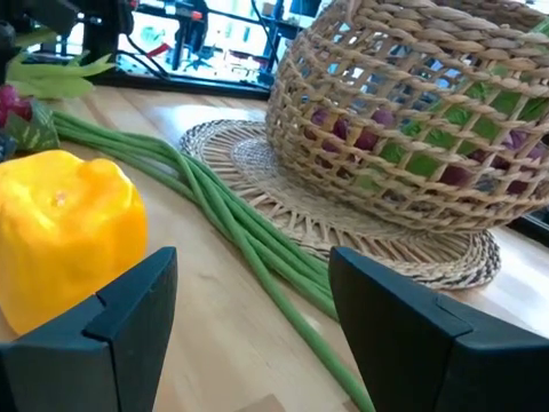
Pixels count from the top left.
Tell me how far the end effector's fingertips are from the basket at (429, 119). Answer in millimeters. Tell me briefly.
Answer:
The gap is 228 mm.
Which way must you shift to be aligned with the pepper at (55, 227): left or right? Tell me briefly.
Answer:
It's left for the pepper at (55, 227).
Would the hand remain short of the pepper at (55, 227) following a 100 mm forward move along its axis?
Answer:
no
